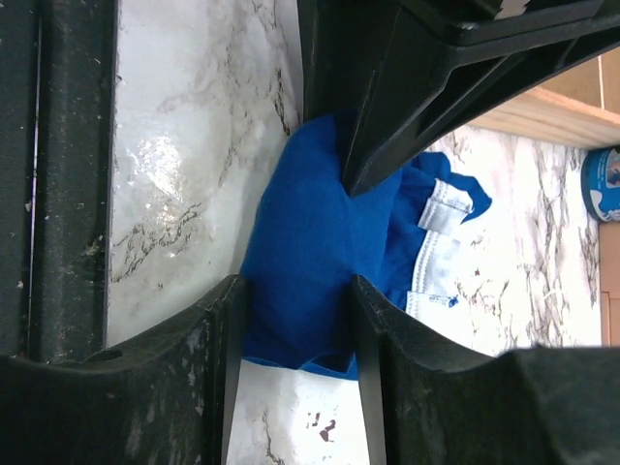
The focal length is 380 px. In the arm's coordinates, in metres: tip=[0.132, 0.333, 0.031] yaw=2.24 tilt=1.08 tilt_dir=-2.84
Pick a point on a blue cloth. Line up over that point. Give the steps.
Blue cloth: pixel (317, 236)
Going straight down, the gripper lands at: (298, 285)
Error right in the picture ≈ 0.003 m
Error up in the picture ≈ 0.018 m
Picture right, in the arm's axes = (cos(yaw), sin(yaw)) = (cos(2.24), sin(2.24)) = (-0.620, 0.784)
Picture up, in the arm's axes = (-sin(yaw), cos(yaw)) = (-0.784, -0.620)
Move = error right × picture right + error up × picture up = 0.003 × (-0.620, 0.784) + 0.018 × (-0.784, -0.620) = (-0.016, -0.009) m
New position = tip + move = (0.132, 0.333) + (-0.016, -0.009) = (0.116, 0.324) m
Distance to move = √((-0.016)² + (-0.009)²) = 0.018 m
Lined up to begin with (within 0.02 m)? 0.018 < 0.02, so yes
